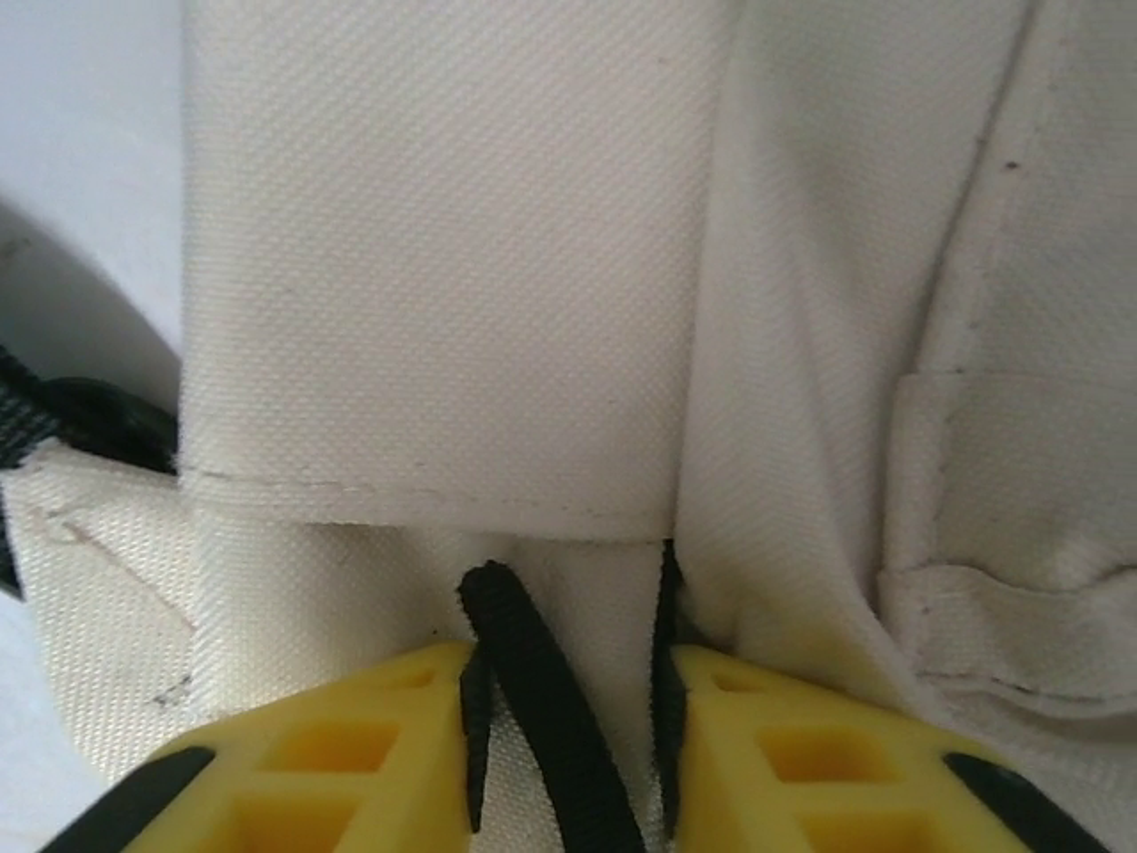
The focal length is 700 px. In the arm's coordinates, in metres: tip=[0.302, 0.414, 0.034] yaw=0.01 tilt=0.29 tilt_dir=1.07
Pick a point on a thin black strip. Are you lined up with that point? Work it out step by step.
Thin black strip: at (533, 713)
Going straight down, the gripper lands at: (575, 676)
Gap right in the picture ≈ -0.007 m
Gap up in the picture ≈ 0.008 m, after correcting for the viewing angle (in raw pixels, the point is below the landing spot)
Picture right, in the arm's axes = (cos(yaw), sin(yaw)) = (cos(0.01), sin(0.01)) = (1.000, 0.010)
Picture up, in the arm's axes = (-sin(yaw), cos(yaw)) = (-0.010, 1.000)
Move = gap right × picture right + gap up × picture up = -0.007 × (1.000, 0.010) + 0.008 × (-0.010, 1.000) = (-0.007, 0.008) m
New position = tip + move = (0.302, 0.414) + (-0.007, 0.008) = (0.295, 0.422) m
Distance to move = √((-0.007)² + 0.008²) = 0.011 m
Lined up (within 0.02 m)? 0.011 < 0.02, so yes
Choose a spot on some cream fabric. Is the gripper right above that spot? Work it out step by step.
Cream fabric: at (446, 269)
Going straight down, the gripper lands at: (575, 676)
Gap right in the picture ≈ -0.014 m
Gap up in the picture ≈ 0.053 m
Picture right, in the arm's axes = (cos(yaw), sin(yaw)) = (cos(0.01), sin(0.01)) = (1.000, 0.010)
Picture up, in the arm's axes = (-sin(yaw), cos(yaw)) = (-0.010, 1.000)
Move = gap right × picture right + gap up × picture up = -0.014 × (1.000, 0.010) + 0.053 × (-0.010, 1.000) = (-0.015, 0.053) m
New position = tip + move = (0.302, 0.414) + (-0.015, 0.053) = (0.287, 0.467) m
Distance to move = √((-0.015)² + 0.053²) = 0.055 m
Lined up (within 0.02 m)? 0.055 ≥ 0.02, so no
